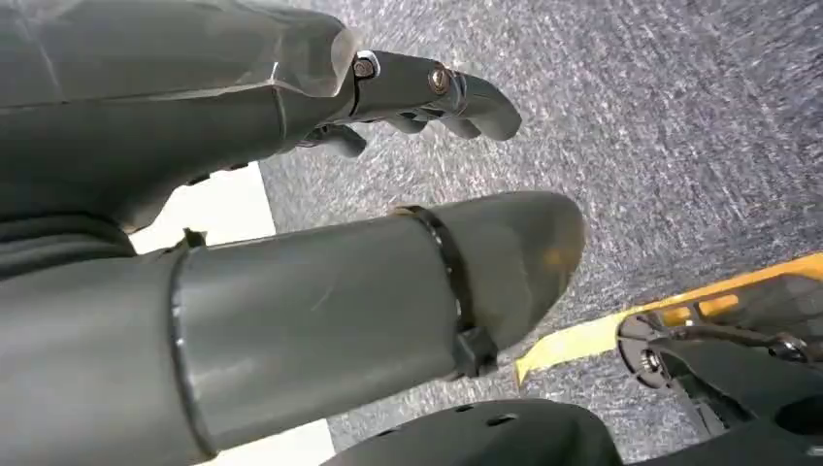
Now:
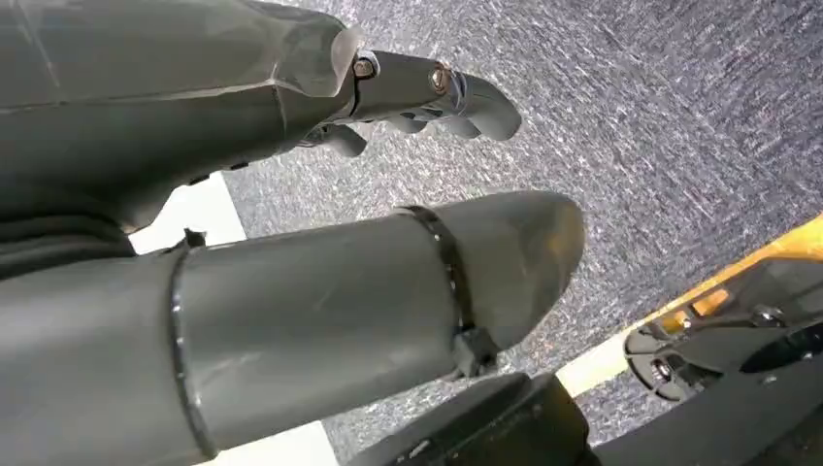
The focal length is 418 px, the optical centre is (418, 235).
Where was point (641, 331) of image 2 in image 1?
[638, 318]
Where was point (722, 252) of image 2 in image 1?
[744, 258]
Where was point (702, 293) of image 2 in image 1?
[711, 294]
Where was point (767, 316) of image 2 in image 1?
[789, 346]
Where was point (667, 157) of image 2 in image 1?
[715, 147]
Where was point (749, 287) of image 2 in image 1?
[762, 299]
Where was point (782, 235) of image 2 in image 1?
[813, 253]
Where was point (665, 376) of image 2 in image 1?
[653, 366]
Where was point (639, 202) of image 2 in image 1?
[671, 189]
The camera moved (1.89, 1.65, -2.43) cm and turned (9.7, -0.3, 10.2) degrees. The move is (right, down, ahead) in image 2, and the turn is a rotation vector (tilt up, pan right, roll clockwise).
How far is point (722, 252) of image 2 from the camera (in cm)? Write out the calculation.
In image 1: (744, 258)
Lens distortion: small
Without the rotation = (744, 258) rotated by (-9.7, 0.3, -10.2) degrees = (757, 270)
Shift in x = 757 − 722 = 35 px
Pixels from centre = 757 − 418 = 339 px
Depth = (focal length × move right − pixels from centre × move ahead) / shift = (418 × 1.89 − 339 × (-2.43)) / 35 = (790.02 − (-823.77)) / 35 = 1613.79 / 35 = 46.1 cm
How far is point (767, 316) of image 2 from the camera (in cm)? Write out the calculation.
In image 1: (789, 346)
Lens distortion: small
Without the rotation = (789, 346) rotated by (-9.7, 0.3, -10.2) degrees = (832, 353)
Shift in x = 832 − 767 = 65 px
Pixels from centre = 832 − 418 = 414 px
Depth = (focal length × move right − pixels from centre × move ahead) / shift = (418 × 1.89 − 414 × (-2.43)) / 65 = (790.02 − (-1006.02)) / 65 = 1796.04 / 65 = 27.6 cm
